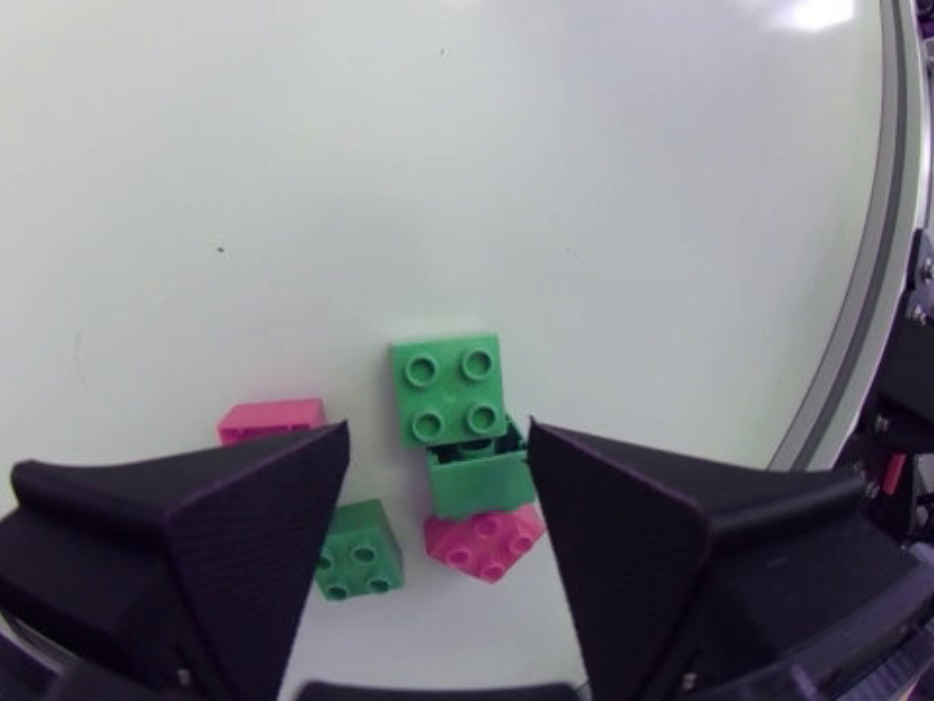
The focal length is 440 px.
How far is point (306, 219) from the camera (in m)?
0.135
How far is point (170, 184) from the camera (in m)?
0.128
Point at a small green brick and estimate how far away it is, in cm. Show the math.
Location: (479, 470)
Endpoints: (430, 480), (523, 460)
Size in pixels = √((523 - 430)² + (480 - 460)²) = 95 px
Real size ≈ 2.8 cm
Depth = focal length × real size / size in pixels = 440 × 2.8 / 95 = 13.0 cm
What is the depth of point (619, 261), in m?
0.148
